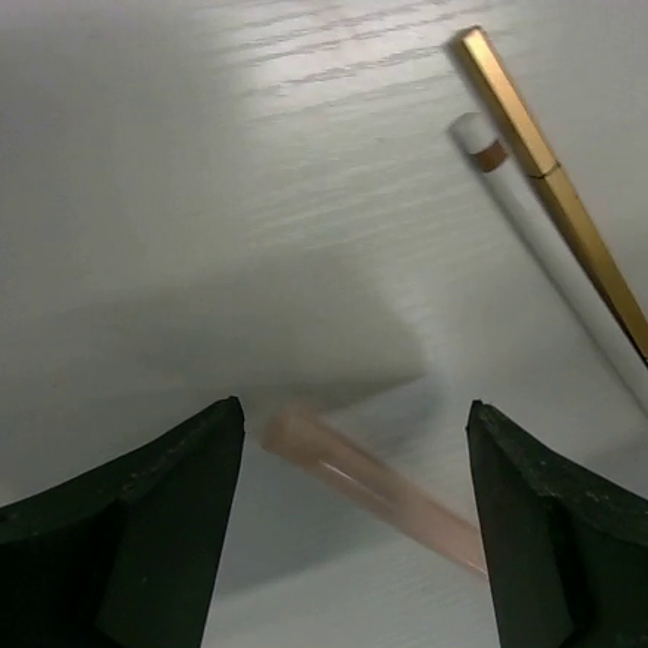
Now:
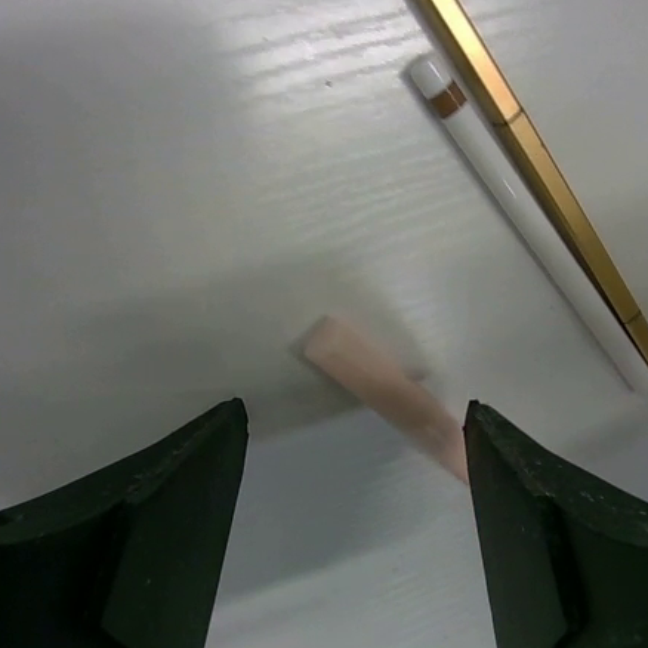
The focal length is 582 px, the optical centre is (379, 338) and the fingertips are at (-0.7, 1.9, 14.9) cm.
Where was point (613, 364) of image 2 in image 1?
[633, 395]
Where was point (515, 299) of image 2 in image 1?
[530, 320]
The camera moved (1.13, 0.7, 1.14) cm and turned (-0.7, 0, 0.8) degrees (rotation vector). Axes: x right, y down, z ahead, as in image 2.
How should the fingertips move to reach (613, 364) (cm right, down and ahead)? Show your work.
Same point in image 1: (633, 395)
Lens distortion: small
Without the rotation = (633, 395) rotated by (0.7, 0, -0.8) degrees = (633, 384)
Shift in x = 633 - 613 = 20 px
Pixels from centre = 633 - 379 = 254 px
Depth = (focal length · move right - pixels from centre · move ahead) / shift = (582 · 1.13 - 254 · 1.14) / 20 = (657.66 - 289.56) / 20 = 368.1 / 20 = 18.4 cm
Right of the camera = (x - centre x) · depth / focal length = (613 - 379) · 18.4 / 582 = 7.4 cm
Down from the camera = (y - centre y) · depth / focal length = (364 - 338) · 18.4 / 582 = 0.8 cm
Offset = (right, down, depth) - fingertips = (7.4, 0.8, 18.4) - (-0.7, 1.9, 14.9) = (8.1, -1.1, 3.5) cm
Between the fingers? no
